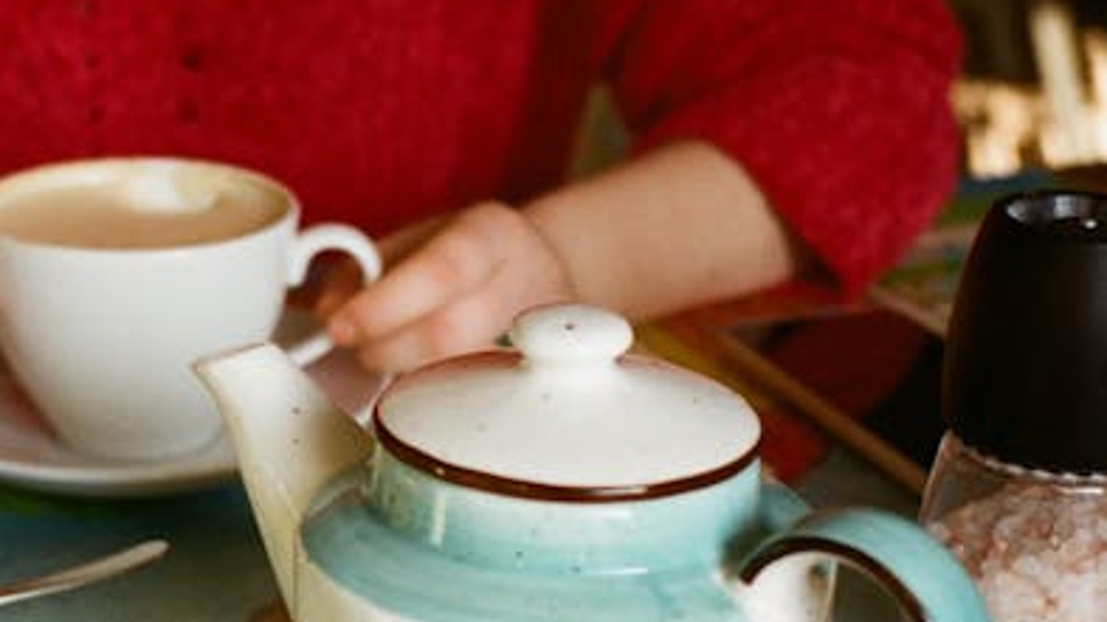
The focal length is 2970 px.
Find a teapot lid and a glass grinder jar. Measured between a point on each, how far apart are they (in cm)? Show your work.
Teapot lid: pixel (567, 415), depth ≈ 73.3 cm
Glass grinder jar: pixel (1068, 440), depth ≈ 80.4 cm
Offset across the image ≈ 14.4 cm
Depth offset = 80.4 - 73.3 = 7.1 cm
Distance = sqrt(offset across the image^2 + depth offset^2) = sqrt(14.4^2 + 7.1^2) = 16.1 cm
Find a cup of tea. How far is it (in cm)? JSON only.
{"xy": [142, 288], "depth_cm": 98.0}
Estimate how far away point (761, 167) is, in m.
1.169
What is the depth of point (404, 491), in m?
0.741
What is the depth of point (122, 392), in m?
1.001
